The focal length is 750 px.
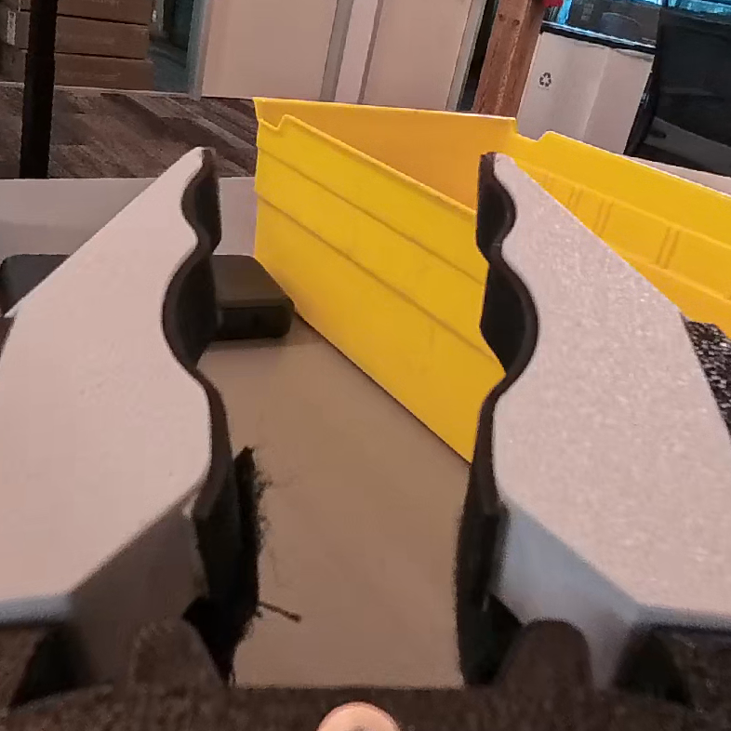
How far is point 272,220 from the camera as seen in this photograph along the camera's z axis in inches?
15.58

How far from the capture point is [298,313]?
1.309 ft

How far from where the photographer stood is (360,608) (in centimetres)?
24.2

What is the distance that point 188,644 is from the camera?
0.063m

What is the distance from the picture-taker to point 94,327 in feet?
0.298

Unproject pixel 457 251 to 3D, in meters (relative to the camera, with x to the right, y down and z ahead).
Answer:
(0.035, -0.046, 0.286)

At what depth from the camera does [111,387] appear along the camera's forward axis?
84 mm

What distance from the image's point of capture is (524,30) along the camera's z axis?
11.483 ft

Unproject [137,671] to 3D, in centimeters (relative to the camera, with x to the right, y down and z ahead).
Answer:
(-1.8, 2.3, 6.2)

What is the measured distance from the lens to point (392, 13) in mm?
4633

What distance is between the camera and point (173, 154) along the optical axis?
2.989 m
